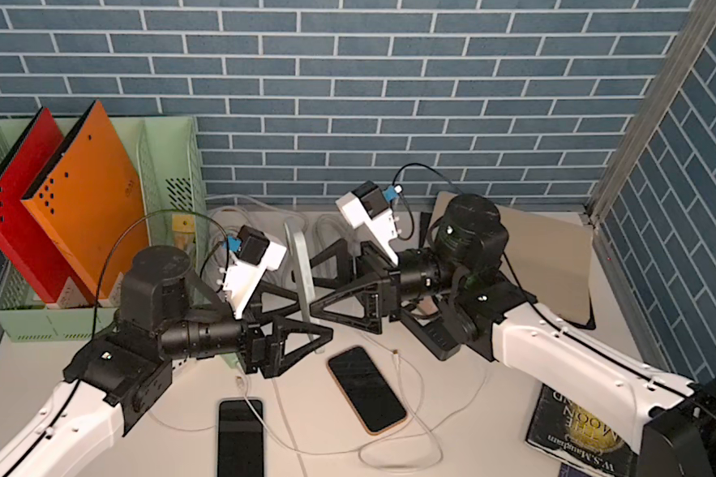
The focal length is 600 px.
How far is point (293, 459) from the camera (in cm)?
90.5
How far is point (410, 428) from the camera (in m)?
0.935
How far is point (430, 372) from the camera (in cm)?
100.1
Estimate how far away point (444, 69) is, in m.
1.022
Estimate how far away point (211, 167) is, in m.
1.184
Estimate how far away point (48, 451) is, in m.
0.485
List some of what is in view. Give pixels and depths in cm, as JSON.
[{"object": "phone in pink case", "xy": [375, 401], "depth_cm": 95.2}, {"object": "white charging cable", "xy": [429, 423], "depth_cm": 93.8}, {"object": "white cable of left phone", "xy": [301, 457], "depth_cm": 90.5}, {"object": "red file folder", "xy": [0, 205], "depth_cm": 84.2}, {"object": "dark book", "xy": [599, 454], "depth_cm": 88.0}, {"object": "mint green file rack", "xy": [4, 135], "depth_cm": 100.3}]
